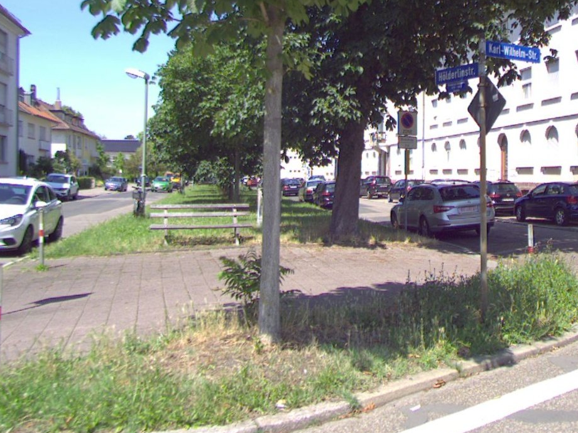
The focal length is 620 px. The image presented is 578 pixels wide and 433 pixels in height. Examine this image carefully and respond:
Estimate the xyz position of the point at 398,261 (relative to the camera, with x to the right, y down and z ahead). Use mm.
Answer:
(1919, 769, 10839)

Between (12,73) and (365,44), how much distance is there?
38189 mm

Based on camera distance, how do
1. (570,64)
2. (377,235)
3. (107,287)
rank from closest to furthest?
(107,287)
(377,235)
(570,64)

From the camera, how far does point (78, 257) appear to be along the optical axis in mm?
11716

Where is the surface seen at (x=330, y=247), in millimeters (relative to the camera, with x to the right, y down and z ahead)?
(848, 589, 12428)

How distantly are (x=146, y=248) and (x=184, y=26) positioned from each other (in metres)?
7.61

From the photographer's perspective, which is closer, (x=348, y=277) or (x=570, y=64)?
(x=348, y=277)

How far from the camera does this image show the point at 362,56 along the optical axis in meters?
12.0

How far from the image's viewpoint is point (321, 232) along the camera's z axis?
548 inches

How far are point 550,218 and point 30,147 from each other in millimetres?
54026

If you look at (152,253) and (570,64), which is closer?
(152,253)

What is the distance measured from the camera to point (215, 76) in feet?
70.8

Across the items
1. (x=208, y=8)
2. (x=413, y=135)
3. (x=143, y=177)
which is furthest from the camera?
(x=143, y=177)

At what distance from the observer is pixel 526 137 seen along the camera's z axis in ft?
97.2

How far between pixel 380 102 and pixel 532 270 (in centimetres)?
654

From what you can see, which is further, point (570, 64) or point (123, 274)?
point (570, 64)

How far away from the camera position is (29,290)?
890 centimetres

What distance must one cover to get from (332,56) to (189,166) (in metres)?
17.7

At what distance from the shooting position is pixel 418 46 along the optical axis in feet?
44.9

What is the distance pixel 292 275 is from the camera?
30.6ft

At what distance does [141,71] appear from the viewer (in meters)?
19.5

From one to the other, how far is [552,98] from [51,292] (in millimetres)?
24360

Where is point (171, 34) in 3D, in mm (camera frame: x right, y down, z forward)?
(-934, -1417, 5082)
